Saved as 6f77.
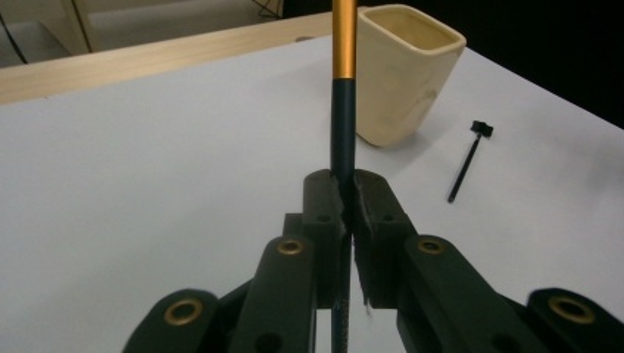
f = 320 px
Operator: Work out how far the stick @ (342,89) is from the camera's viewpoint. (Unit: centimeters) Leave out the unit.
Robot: 8.4
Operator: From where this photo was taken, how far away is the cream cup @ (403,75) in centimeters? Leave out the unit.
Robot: 26.7
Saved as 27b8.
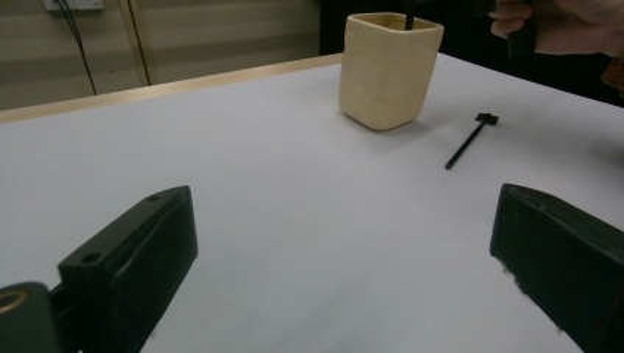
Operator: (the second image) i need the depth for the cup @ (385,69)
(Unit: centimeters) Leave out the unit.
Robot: 32.0
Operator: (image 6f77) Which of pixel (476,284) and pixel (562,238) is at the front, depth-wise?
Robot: pixel (476,284)
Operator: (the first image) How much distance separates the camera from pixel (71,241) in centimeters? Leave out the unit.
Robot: 20.7
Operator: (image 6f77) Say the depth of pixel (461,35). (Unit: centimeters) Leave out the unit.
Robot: 28.8
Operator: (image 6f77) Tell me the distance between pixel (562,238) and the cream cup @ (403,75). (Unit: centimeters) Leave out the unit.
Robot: 21.6
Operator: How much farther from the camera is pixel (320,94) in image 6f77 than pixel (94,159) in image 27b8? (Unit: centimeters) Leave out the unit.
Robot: 8.9
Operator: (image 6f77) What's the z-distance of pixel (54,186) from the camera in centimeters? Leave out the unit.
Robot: 23.1
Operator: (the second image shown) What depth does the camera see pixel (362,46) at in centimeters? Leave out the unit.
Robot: 32.7
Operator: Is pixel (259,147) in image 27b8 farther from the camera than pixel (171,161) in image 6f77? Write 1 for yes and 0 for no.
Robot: 1
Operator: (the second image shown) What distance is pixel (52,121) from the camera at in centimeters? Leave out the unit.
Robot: 33.8
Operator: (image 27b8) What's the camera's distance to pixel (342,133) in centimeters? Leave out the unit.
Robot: 35.8
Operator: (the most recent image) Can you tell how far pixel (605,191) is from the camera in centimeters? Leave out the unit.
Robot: 30.1
